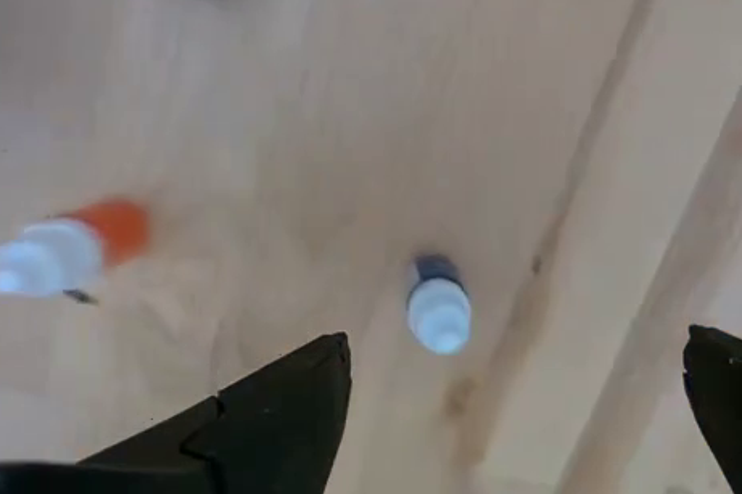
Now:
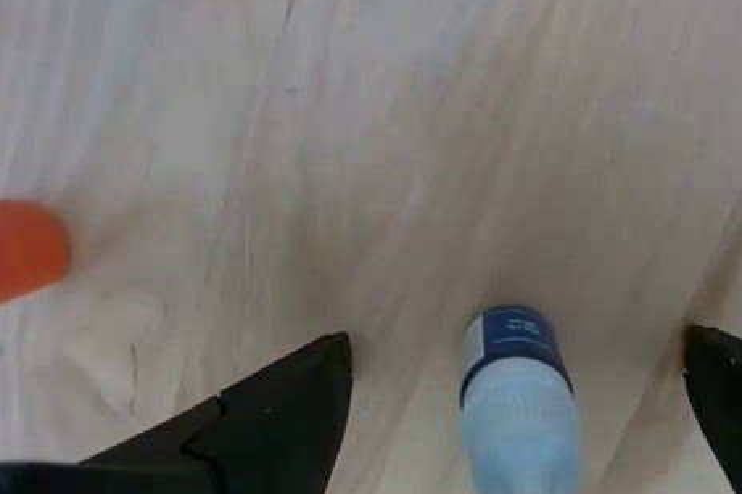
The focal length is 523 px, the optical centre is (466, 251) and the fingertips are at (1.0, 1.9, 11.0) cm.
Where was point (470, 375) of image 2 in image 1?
[411, 292]
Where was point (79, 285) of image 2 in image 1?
[156, 254]
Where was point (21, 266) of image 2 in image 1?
[116, 245]
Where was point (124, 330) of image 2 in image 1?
[186, 284]
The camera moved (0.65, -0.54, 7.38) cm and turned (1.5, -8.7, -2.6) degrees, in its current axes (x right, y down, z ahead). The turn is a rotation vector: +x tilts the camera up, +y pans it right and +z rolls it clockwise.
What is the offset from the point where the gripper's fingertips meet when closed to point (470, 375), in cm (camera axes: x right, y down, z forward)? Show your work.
Match in image 1: (411, 292)
Lens distortion: small
Corrected for the turn = (411, 292) rotated by (-1.5, 8.7, 2.6) degrees = (488, 305)
Shift in y = 305 - 375 = -70 px
Pixels from centre = 305 - 251 = 54 px
Depth = (focal length × move down - pixels from centre × move ahead) / shift = (523 × (-0.54) - 54 × 7.38) / (-70) = (-282.42 - 398.52) / (-70) = -680.94 / (-70) = 9.7 cm
Right of the camera = (x - centre x) × depth / focal length = (470 - 466) × 9.7 / 523 = 0.1 cm
Down from the camera = (y - centre y) × depth / focal length = (375 - 251) × 9.7 / 523 = 2.3 cm
Offset = (right, down, depth) - fingertips = (0.1, 2.3, 9.7) - (1.0, 1.9, 11.0) = (-0.9, 0.4, -1.3) cm
Between the fingers? yes
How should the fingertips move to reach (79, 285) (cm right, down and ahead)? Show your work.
Match in image 1: (156, 254)
Lens distortion: small
Corrected for the turn = (156, 254) rotated by (-1.5, 8.7, 2.6) degrees = (255, 256)
Shift in x = 255 - 79 = 176 px
Pixels from centre = 255 - 466 = -211 px
Depth = (focal length × move right - pixels from centre × move ahead) / shift = (523 × 0.65 - (-211) × 7.38) / 176 = (339.95 - (-1557.18)) / 176 = 1897.13 / 176 = 10.8 cm
Right of the camera = (x - centre x) × depth / focal length = (79 - 466) × 10.8 / 523 = -8.0 cm
Down from the camera = (y - centre y) × depth / focal length = (285 - 251) × 10.8 / 523 = 0.7 cm
Offset = (right, down, depth) - fingertips = (-8.0, 0.7, 10.8) - (1.0, 1.9, 11.0) = (-9.0, -1.2, -0.2) cm
Between the fingers? no
